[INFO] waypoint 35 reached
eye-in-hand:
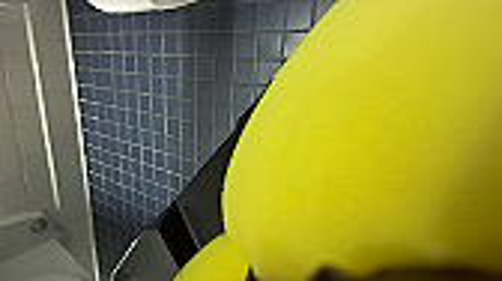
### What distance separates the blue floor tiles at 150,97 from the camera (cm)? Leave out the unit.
71.1

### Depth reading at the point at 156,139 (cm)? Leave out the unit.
73.5

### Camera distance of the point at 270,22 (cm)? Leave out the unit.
49.9

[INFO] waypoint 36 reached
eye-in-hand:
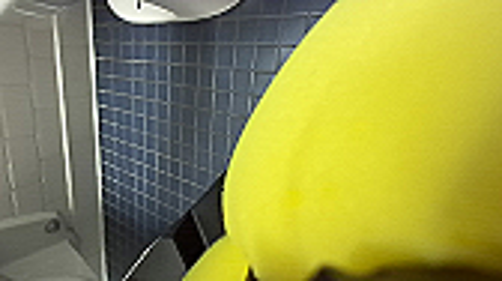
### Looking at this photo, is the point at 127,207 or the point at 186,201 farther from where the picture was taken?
point at 127,207

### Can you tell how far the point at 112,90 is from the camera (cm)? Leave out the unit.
86.1

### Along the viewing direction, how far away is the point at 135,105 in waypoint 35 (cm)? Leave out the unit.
75.0

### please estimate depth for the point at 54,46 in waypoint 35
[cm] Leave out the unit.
82.8

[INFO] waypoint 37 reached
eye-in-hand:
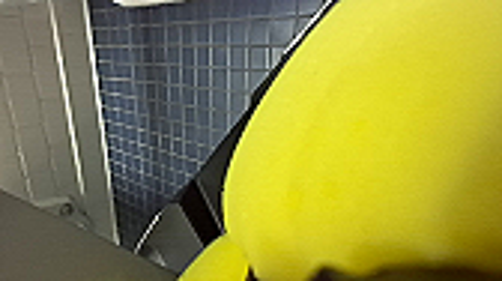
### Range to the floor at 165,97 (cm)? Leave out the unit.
75.8

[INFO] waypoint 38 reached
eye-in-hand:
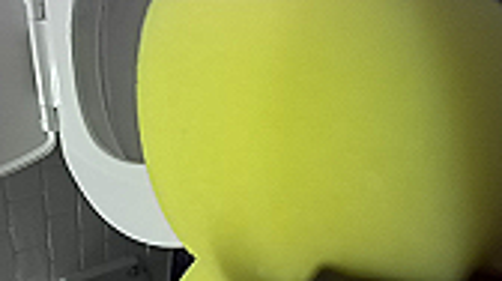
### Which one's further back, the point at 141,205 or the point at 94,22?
point at 94,22

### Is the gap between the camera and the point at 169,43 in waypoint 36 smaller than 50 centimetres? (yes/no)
no

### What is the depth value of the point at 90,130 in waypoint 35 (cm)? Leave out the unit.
89.9

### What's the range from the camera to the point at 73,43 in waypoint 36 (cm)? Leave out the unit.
84.1

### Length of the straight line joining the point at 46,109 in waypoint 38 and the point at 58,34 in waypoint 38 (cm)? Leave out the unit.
11.8

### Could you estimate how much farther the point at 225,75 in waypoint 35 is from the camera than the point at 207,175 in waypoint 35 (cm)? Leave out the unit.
21.2

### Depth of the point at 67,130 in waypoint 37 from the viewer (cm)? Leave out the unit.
90.7

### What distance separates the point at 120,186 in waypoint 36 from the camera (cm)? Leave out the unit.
92.9

